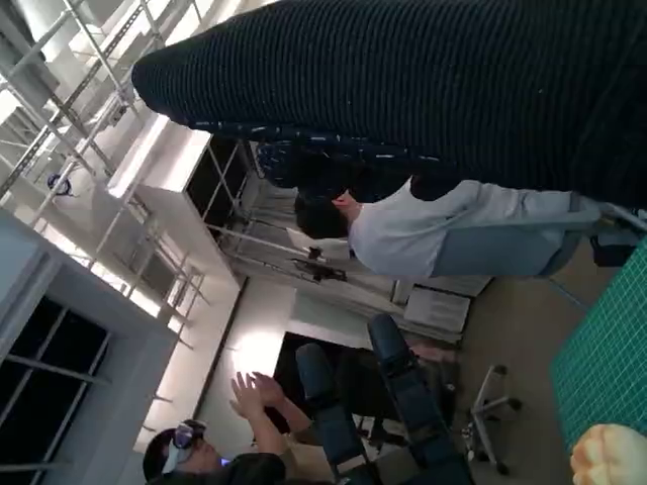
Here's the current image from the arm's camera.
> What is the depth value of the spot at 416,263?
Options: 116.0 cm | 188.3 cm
116.0 cm
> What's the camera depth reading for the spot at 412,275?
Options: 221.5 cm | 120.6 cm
120.6 cm
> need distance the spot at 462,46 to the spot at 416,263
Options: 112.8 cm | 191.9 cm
112.8 cm
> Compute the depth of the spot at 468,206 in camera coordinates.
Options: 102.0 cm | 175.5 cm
102.0 cm
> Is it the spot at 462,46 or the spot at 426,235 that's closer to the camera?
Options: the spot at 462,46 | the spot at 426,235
the spot at 462,46
